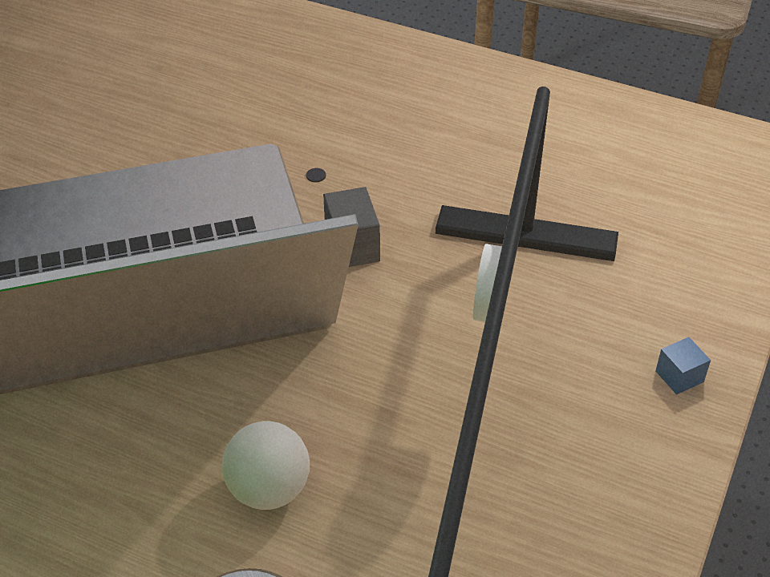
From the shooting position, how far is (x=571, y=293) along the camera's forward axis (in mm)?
1010

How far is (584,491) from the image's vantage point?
0.87 m

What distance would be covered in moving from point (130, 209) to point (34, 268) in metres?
0.10

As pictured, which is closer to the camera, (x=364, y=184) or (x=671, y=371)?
(x=671, y=371)

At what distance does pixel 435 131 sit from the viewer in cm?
116.0

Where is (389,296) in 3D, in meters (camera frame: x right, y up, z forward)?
(0.004, -0.007, 1.009)

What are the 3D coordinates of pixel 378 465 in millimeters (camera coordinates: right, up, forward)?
(-5, -133, 889)

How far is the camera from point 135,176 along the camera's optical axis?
109.7 centimetres

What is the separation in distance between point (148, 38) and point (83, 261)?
349 mm

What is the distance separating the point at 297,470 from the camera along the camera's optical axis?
0.83 m

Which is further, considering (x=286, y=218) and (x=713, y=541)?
(x=713, y=541)

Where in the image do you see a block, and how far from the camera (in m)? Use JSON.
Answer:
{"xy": [366, 219], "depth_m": 1.007}

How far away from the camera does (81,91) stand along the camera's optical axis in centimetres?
120.5

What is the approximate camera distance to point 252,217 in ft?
3.47

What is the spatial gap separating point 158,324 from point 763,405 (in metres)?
1.27

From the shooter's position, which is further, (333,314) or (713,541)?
(713,541)

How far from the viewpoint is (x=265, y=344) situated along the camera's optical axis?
3.187ft

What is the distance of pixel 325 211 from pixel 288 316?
0.477ft

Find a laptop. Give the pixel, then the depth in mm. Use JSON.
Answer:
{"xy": [164, 284], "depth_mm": 793}
